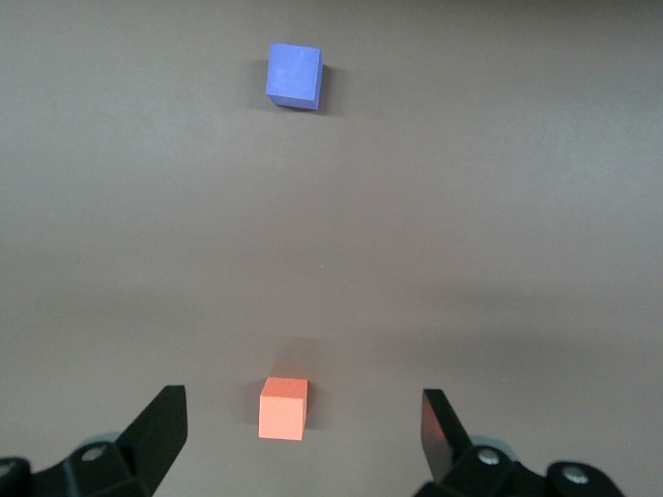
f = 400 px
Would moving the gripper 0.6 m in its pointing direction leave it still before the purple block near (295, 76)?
No.

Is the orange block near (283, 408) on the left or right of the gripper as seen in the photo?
Left.

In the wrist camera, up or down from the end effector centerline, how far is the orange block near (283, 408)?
Down: 0.202 m.

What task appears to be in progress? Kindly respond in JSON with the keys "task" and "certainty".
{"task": "possibly picking up or moving coloured blocks with a gripper", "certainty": "uncertain from a single image"}

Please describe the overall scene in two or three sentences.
Two small blocks, one blue and one orange, rest on a plain grey surface. The blue block is near the top of the view, while the orange block is lower down, between two black gripper fingers that enter from the bottom corners. Soft shadows surround both blocks.

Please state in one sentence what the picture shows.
The picture shows a blue block and an orange block on a plain grey surface, with the black fingers of a gripper visible at the lower edge.

